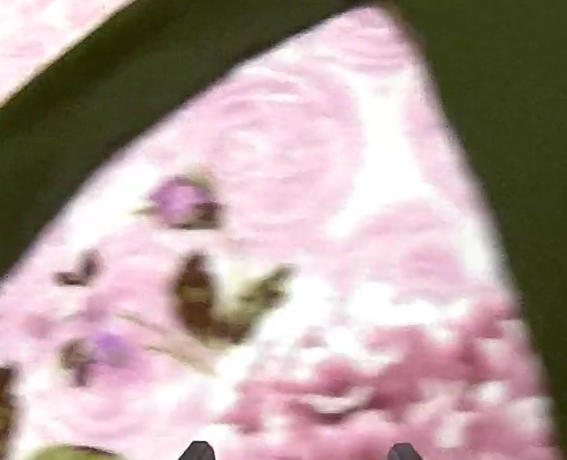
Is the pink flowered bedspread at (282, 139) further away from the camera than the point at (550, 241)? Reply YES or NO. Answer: YES
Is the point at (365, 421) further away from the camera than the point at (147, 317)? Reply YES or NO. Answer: NO
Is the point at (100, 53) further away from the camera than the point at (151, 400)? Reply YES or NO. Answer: YES
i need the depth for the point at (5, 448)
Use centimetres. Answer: 30.5
